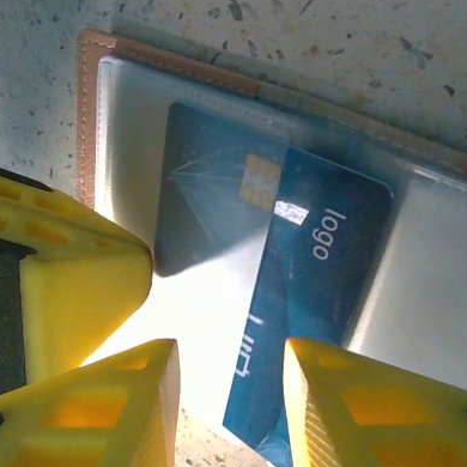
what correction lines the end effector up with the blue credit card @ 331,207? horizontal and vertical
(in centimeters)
2.0 to the right; 2.6 up

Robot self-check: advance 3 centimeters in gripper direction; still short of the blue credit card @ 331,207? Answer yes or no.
No.

